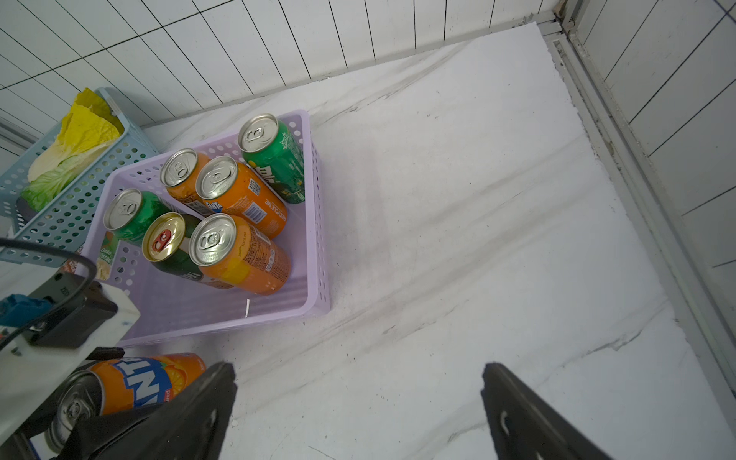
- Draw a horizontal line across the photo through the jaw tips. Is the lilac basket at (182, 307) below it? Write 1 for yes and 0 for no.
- 0.
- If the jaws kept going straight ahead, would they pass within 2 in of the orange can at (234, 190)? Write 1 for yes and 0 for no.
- 0
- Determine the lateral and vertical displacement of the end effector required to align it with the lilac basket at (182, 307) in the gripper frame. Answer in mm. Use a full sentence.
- Aligning the claw with the lilac basket at (182, 307) in the gripper's frame takes 259 mm to the left and 175 mm down.
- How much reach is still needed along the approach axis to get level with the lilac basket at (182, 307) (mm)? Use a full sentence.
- Along the tool axis, the lilac basket at (182, 307) sits beyond the tool tip by 225 mm.
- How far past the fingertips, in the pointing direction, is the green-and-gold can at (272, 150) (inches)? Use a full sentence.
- The axial distance from the jaws to the green-and-gold can at (272, 150) is 9.6 in.
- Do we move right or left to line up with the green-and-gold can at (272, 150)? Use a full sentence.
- Compared with the jaws, the green-and-gold can at (272, 150) is off to the left.
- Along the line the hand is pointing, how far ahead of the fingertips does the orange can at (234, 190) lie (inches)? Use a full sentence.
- The gripper's remaining advance to be level with the orange can at (234, 190) is 8.3 in.
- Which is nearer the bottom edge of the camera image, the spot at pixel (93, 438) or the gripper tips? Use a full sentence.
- The spot at pixel (93, 438) is closer to the bottom edge than the gripper tips.
